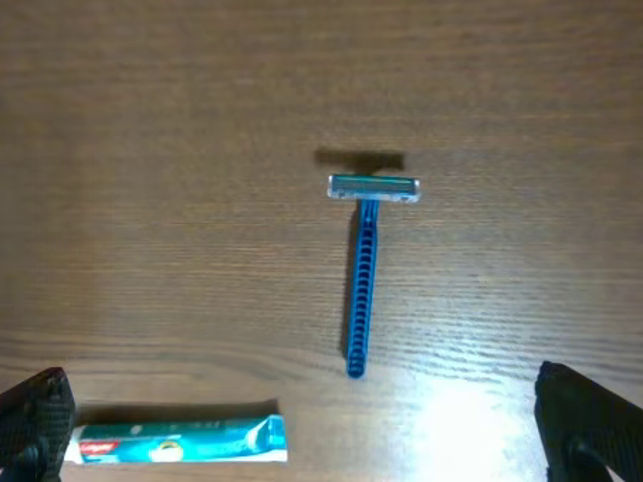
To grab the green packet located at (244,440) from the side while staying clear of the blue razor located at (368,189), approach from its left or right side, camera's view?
left
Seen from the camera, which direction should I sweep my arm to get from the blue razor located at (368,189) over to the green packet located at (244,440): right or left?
left
